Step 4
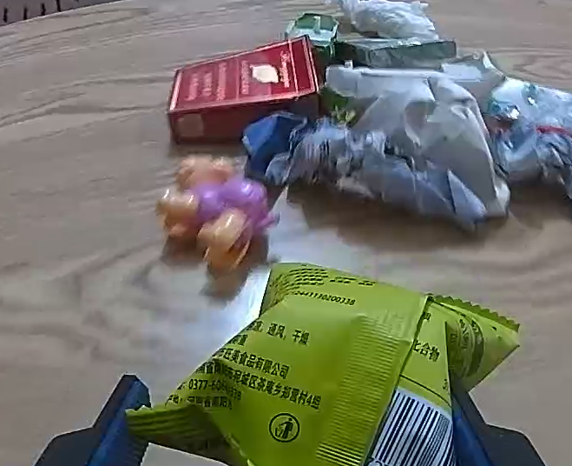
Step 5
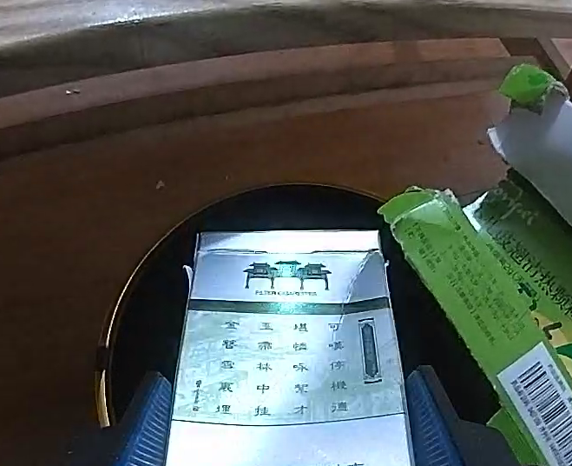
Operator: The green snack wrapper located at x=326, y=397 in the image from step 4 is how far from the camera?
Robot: about 9.8 cm
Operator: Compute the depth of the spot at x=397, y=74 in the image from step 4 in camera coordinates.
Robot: about 27.7 cm
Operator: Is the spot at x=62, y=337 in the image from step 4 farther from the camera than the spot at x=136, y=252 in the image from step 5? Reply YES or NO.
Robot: NO
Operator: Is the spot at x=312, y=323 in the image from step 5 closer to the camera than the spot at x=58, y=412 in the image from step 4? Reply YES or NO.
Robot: YES
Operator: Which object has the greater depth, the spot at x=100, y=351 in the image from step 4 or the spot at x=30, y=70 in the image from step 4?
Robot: the spot at x=30, y=70 in the image from step 4
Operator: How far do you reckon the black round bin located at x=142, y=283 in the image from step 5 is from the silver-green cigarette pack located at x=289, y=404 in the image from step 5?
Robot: about 18.6 cm
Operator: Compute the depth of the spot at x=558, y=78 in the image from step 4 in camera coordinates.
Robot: about 38.5 cm
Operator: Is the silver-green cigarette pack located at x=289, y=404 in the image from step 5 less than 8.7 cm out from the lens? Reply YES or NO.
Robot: NO
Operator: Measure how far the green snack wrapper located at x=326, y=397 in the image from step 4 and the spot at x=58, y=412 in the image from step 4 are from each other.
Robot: about 13.7 cm
